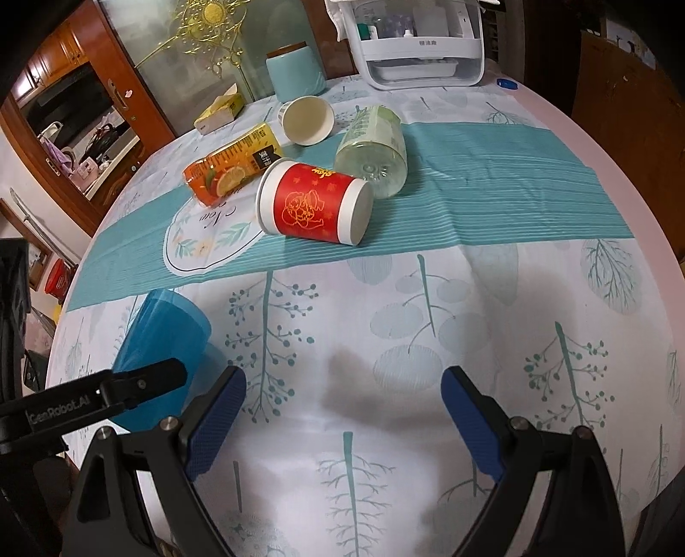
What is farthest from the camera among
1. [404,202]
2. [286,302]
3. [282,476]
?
[404,202]

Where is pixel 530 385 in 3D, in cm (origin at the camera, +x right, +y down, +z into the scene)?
(12.1, 5.8, 13.1)

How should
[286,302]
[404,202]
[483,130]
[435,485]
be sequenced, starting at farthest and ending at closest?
[483,130]
[404,202]
[286,302]
[435,485]

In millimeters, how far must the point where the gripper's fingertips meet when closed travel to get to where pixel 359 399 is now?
40

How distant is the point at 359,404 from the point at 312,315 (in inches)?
2.87

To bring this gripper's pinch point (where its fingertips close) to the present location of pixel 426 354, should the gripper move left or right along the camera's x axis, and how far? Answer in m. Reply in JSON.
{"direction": "right", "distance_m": 0.052}

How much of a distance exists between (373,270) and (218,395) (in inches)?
5.68

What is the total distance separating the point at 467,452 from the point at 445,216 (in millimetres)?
183

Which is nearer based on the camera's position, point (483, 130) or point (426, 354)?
point (426, 354)

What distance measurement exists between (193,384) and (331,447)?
12.7 cm

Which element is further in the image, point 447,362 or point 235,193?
point 235,193

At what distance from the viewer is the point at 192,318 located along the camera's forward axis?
15.5 cm

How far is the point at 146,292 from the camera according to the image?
0.256 m

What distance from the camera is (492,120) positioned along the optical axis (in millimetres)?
277

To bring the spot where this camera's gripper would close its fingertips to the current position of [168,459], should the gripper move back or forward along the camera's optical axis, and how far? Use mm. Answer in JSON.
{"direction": "back", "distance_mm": 78}

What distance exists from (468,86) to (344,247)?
1.556 ft

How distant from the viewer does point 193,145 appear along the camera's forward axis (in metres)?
0.482

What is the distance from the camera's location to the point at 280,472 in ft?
0.461

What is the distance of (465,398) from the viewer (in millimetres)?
87

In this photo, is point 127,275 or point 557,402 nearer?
point 557,402

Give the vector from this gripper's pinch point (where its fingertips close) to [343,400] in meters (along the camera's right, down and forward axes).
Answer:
(-0.001, 0.030, 0.028)

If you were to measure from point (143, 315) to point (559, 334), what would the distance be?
0.292 m

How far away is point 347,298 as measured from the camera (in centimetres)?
19.2

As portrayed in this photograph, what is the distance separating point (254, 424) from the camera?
0.161 metres

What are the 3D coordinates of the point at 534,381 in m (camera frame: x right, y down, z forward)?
(0.124, 0.056, 0.131)

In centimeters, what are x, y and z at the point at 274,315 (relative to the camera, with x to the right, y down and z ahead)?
(-5.4, 1.5, 19.9)

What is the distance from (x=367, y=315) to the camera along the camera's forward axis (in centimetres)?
18.2
